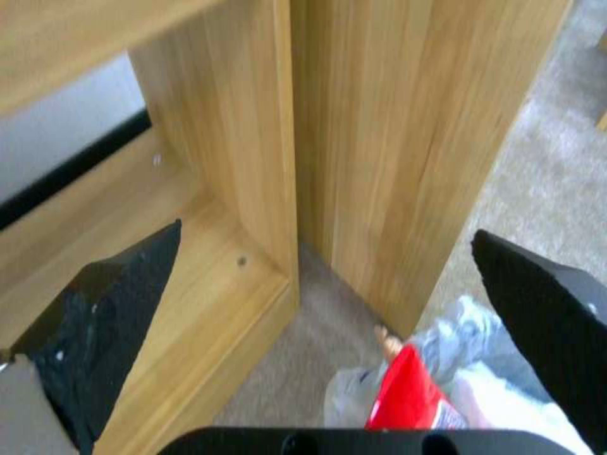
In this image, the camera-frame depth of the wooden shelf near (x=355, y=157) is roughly 383 mm.
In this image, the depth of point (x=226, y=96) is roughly 345 mm.
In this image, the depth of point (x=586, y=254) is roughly 578 mm.
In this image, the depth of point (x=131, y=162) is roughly 565 mm.
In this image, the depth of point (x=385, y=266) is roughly 446 mm.
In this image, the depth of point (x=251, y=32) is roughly 261 mm.
